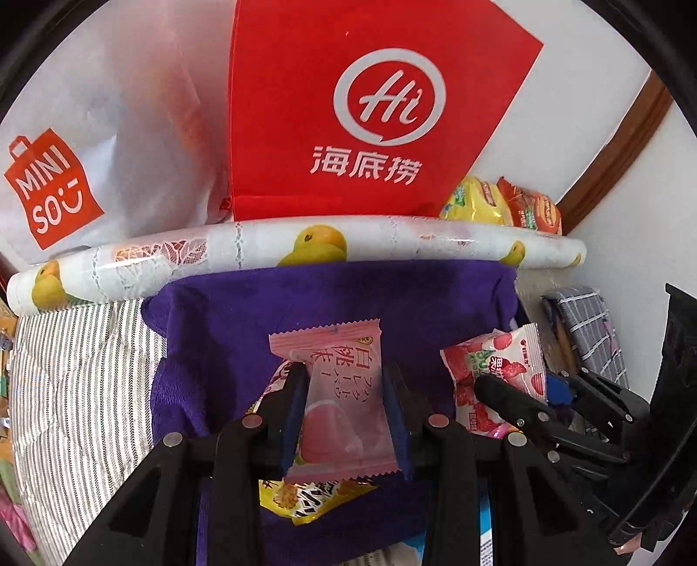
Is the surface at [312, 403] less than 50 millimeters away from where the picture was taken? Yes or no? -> no
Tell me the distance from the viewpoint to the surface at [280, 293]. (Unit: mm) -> 203 millimeters
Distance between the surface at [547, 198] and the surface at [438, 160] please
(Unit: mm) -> 375 millimeters
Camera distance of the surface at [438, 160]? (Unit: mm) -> 207 millimeters
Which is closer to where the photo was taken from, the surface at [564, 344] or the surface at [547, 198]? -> the surface at [564, 344]
